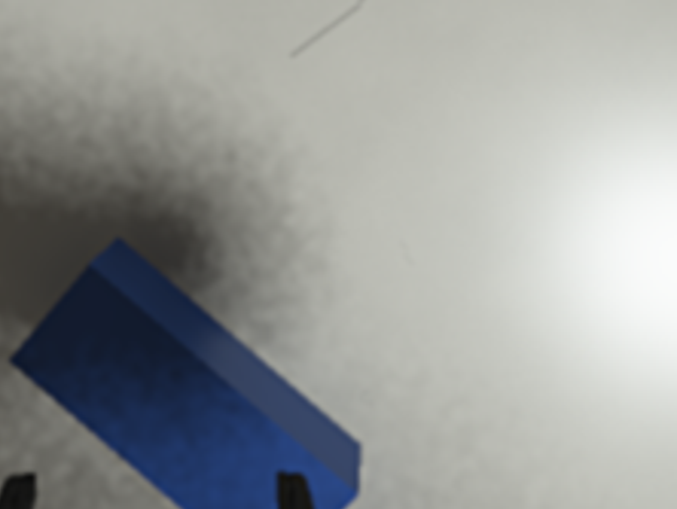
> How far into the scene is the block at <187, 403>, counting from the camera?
20.8 cm.
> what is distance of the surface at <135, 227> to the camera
22.3 cm.
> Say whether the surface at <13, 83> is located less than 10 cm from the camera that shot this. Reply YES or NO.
NO.
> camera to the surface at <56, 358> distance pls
20.7 cm.
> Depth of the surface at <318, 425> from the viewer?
22.3 cm.
